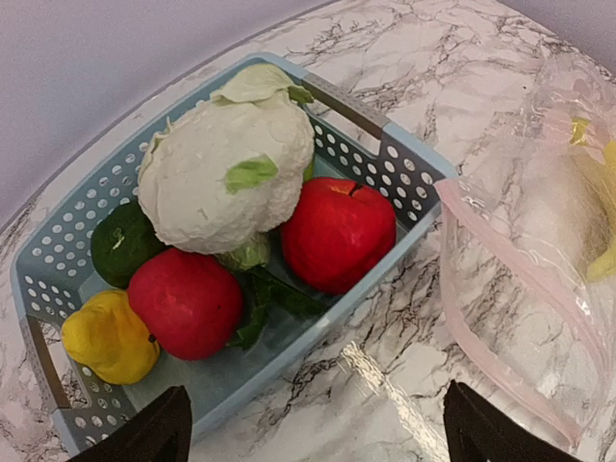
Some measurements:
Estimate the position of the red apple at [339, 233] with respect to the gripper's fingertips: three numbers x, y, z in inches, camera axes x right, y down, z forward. 0.5, -2.2, 3.5
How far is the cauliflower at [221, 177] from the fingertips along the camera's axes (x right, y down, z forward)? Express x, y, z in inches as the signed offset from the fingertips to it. -1.7, -3.2, 1.9
